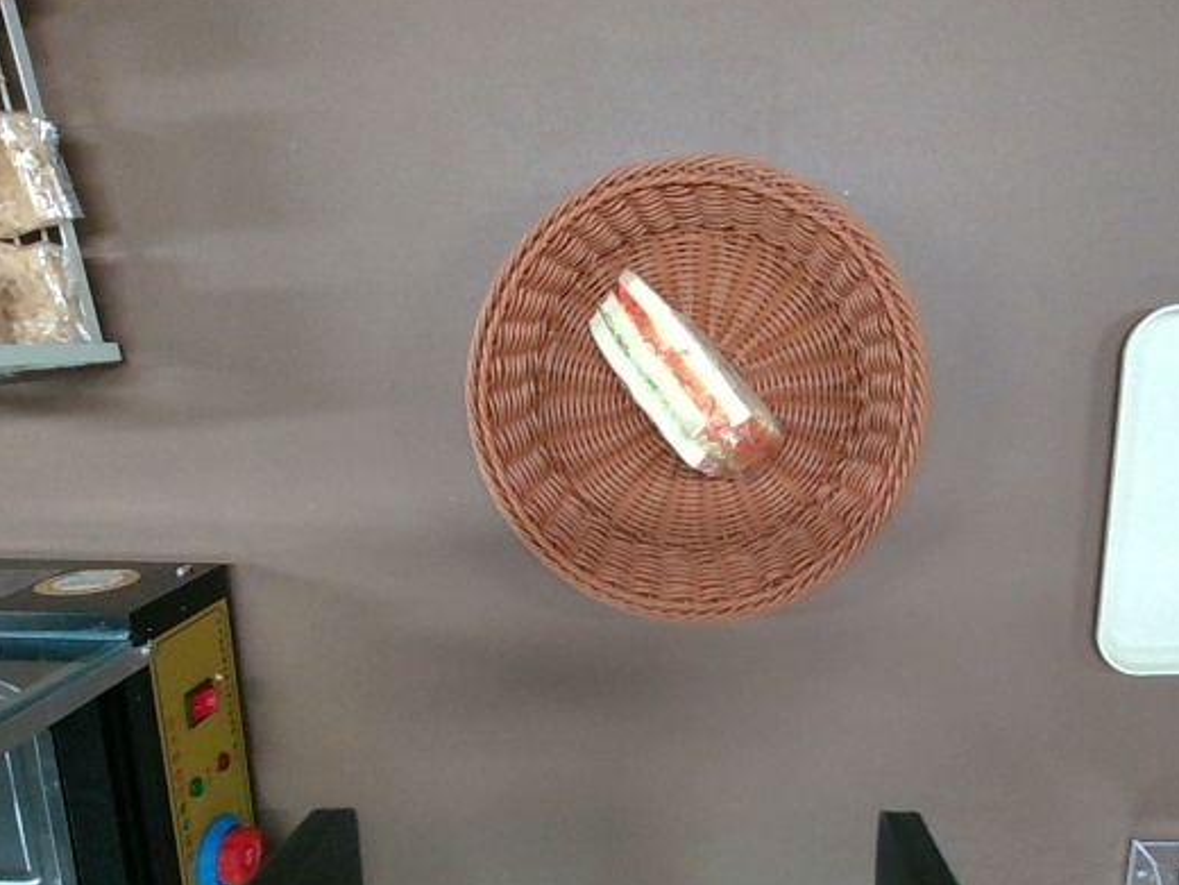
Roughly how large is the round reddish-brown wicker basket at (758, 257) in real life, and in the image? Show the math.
True span ≈ 28.9 cm
Edges: (697, 157), (697, 618)
Span in the image = 618 − 157 = 461 px
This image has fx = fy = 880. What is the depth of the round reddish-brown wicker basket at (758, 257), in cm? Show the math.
Depth = focal length × true span / span in the image = 880 × 28.9 / 461 = 55.2 cm
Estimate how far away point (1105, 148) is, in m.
0.568
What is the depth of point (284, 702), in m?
0.677
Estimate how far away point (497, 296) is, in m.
0.546
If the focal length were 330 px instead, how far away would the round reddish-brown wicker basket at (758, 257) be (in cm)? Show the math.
Depth = focal length × true span / span in the image = 330 × 28.9 / 461 = 20.7 cm
